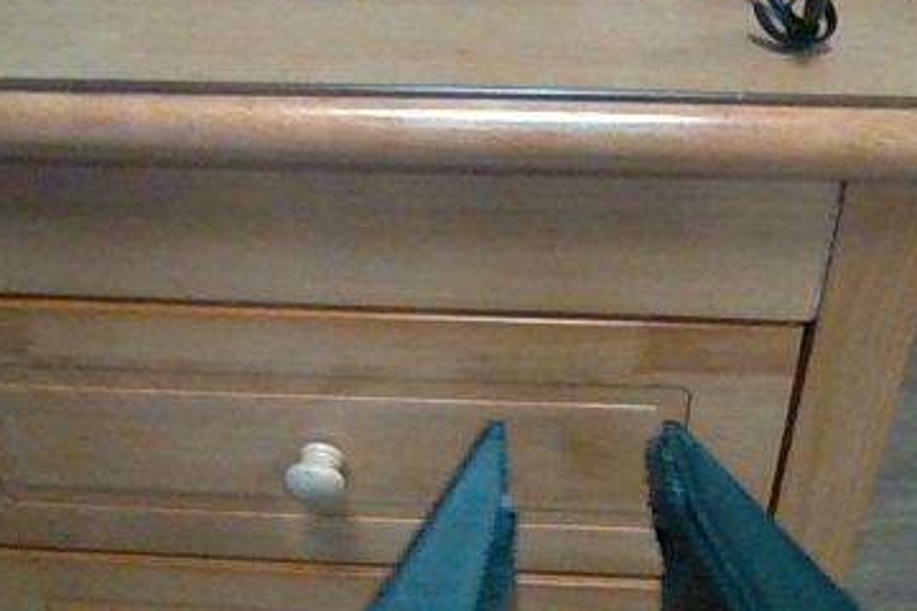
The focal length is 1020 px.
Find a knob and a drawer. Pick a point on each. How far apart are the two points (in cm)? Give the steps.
Knob: pixel (314, 479), depth ≈ 40.1 cm
Drawer: pixel (59, 423), depth ≈ 42.3 cm
Difference in the image plane ≈ 11.2 cm
Depth difference = 42.3 − 40.1 = 2.2 cm
Straight-line distance = √(difference in the image plane² + depth difference²) = √(11.2² + 2.2²) = 11.4 cm
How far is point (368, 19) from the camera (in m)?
0.38
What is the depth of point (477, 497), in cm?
8.6
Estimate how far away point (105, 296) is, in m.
0.39
